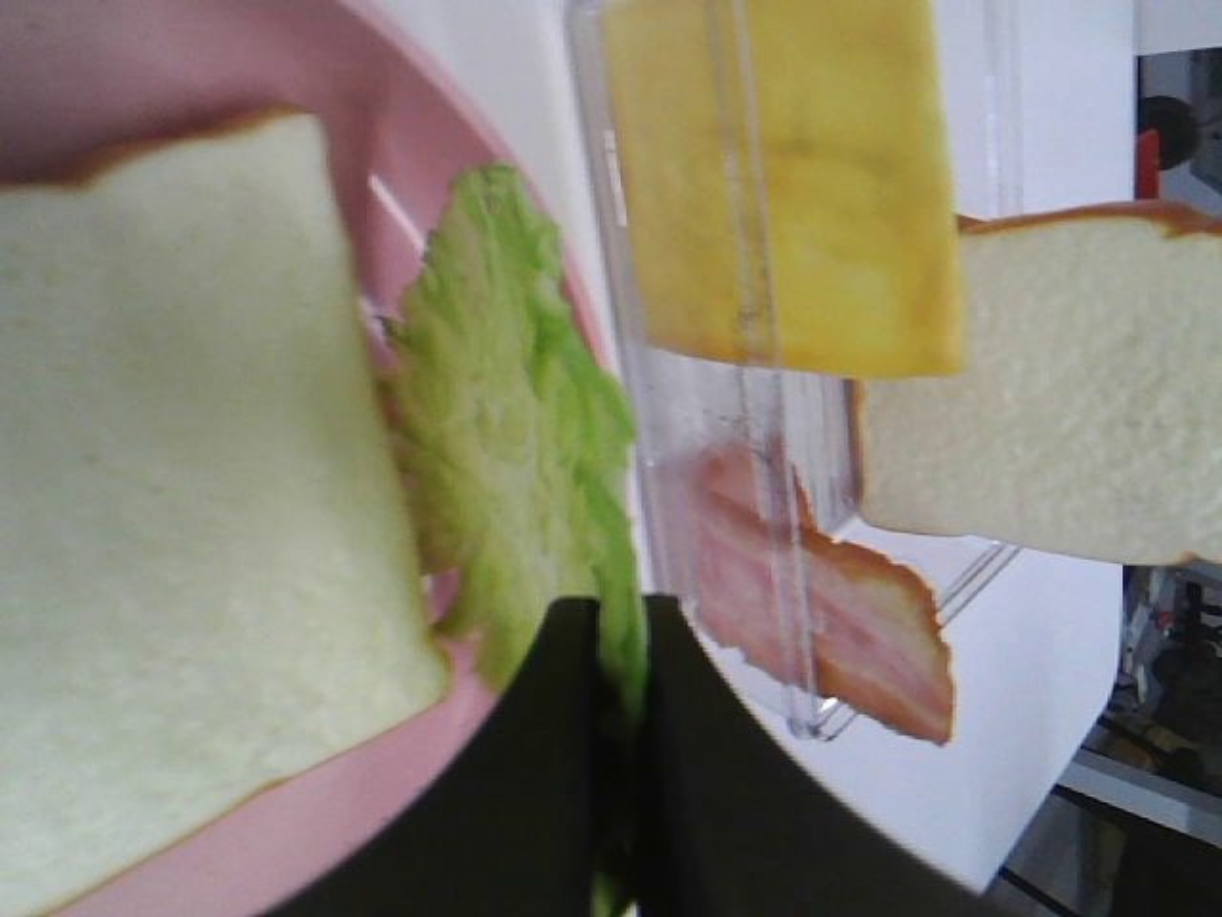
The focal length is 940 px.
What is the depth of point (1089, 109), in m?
0.458
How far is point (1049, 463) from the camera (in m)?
0.281
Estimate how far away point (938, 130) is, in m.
0.169
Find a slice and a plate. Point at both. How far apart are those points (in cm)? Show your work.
Slice: pixel (214, 625), depth ≈ 14.2 cm
Plate: pixel (96, 75), depth ≈ 13.9 cm
Gap across the image ≈ 8.3 cm
Depth gap = 14.2 - 13.9 = 0.3 cm
Distance = sqrt(gap across the image^2 + depth gap^2) = sqrt(8.3^2 + 0.3^2) = 8.3 cm
